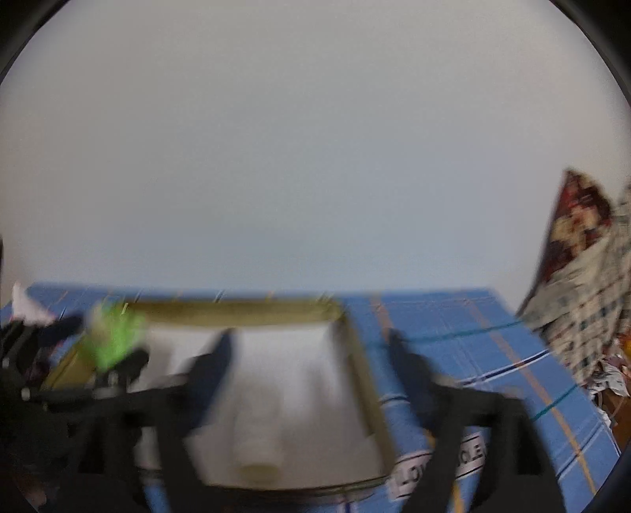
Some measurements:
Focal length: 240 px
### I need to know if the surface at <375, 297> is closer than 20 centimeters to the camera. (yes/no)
no

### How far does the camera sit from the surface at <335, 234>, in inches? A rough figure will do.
14 inches

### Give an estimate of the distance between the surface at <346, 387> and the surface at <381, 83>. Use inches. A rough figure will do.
15 inches

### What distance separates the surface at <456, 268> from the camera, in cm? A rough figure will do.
37 centimeters

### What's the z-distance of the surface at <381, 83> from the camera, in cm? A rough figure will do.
24 centimeters

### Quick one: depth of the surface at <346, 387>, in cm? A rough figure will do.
21 centimeters

